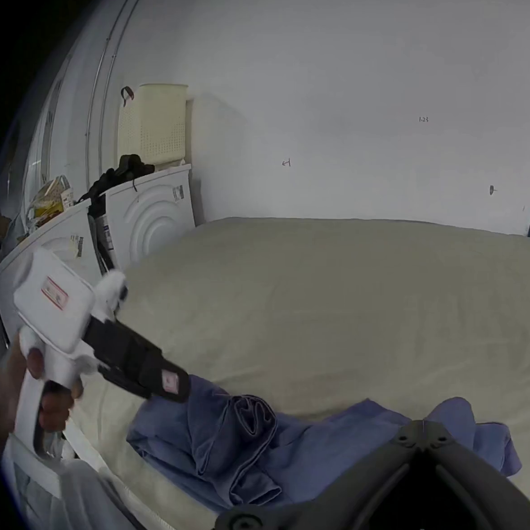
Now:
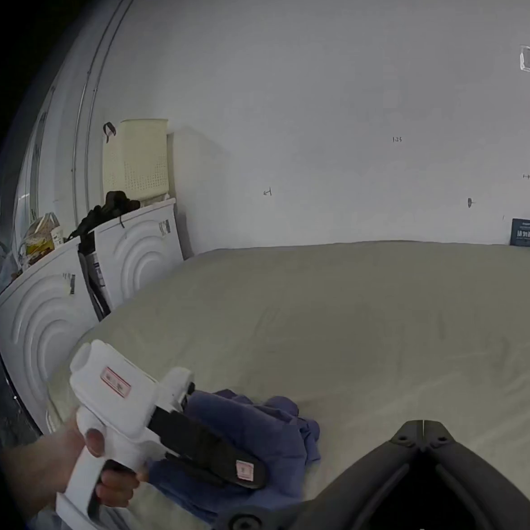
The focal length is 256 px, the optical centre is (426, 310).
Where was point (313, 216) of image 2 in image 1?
[330, 191]
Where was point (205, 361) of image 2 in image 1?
[211, 330]
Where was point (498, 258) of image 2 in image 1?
[517, 249]
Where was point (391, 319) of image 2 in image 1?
[409, 299]
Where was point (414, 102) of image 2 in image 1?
[443, 84]
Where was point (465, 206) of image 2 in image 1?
[487, 193]
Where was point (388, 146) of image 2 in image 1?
[413, 125]
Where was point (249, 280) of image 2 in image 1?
[262, 249]
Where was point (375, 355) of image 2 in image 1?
[392, 334]
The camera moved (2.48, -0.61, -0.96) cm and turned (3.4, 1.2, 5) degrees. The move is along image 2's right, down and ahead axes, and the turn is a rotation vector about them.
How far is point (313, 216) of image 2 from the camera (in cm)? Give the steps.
Match in image 1: (330, 191)
Lens distortion: too large to triangulate
Estimated depth ≈ 107.9 cm
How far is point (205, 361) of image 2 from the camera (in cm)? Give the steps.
Match in image 1: (211, 330)
Lens distortion: too large to triangulate
Estimated depth ≈ 34.3 cm
